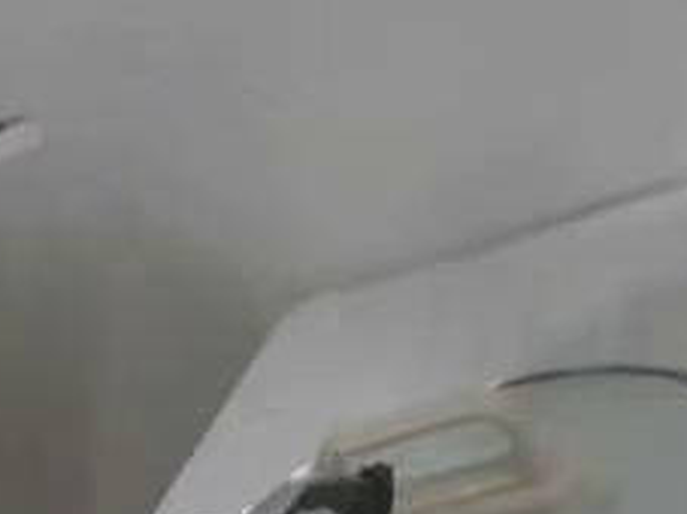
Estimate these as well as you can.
(1) How far into the scene is the spot at pixel (x=328, y=325), counting from the camera?
Solution: approximately 0.759 metres
(2) Is the spot at pixel (x=340, y=394) further back in the scene than the spot at pixel (x=355, y=191)?
Solution: no
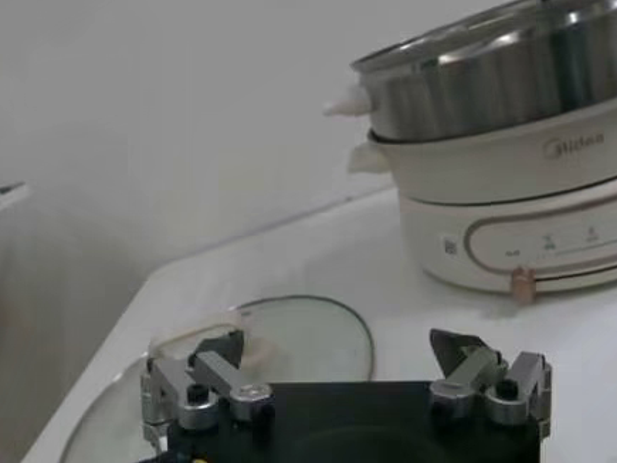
(3) How far into the scene is the spot at pixel (x=603, y=232), counting from the camera?
Solution: approximately 0.333 metres
(4) Is the spot at pixel (x=529, y=269) further back in the scene than the spot at pixel (x=253, y=308)?
Solution: no
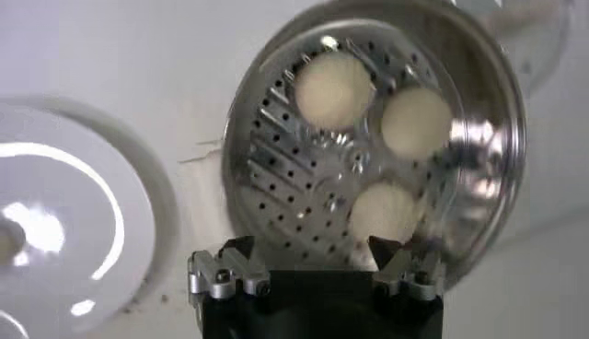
(5) How far into the scene is the spot at pixel (x=479, y=101), counting from the camera?
Solution: approximately 0.328 metres
(6) Is the spot at pixel (x=352, y=224) further back in the scene than the spot at pixel (x=71, y=323)?
Solution: no
